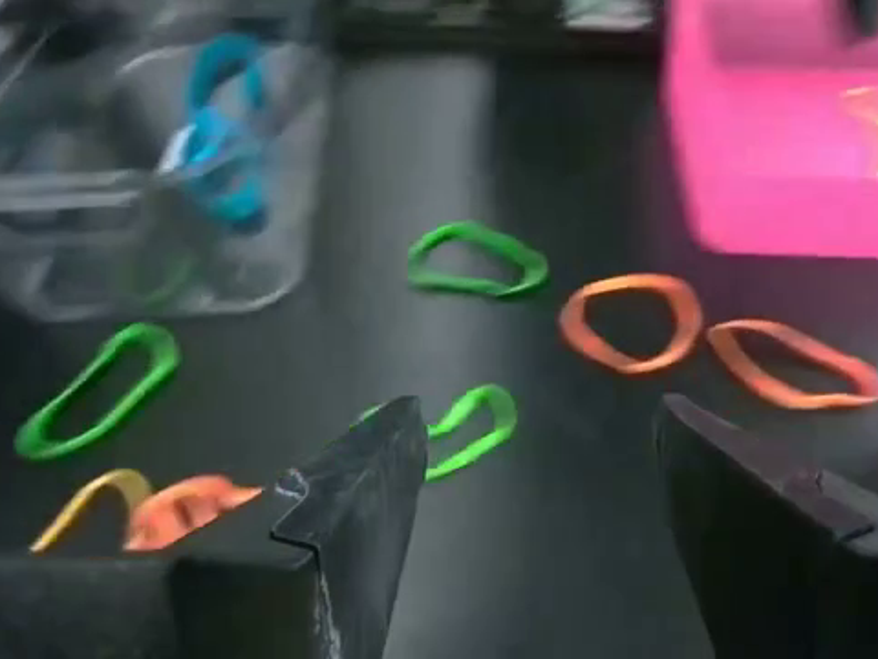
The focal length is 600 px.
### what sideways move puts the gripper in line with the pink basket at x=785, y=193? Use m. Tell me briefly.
Maybe 0.129 m right.

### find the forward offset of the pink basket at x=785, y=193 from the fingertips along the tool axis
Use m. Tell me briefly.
It's 0.192 m.

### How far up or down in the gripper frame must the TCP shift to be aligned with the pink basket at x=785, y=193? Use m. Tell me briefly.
Target offset 0.015 m up.

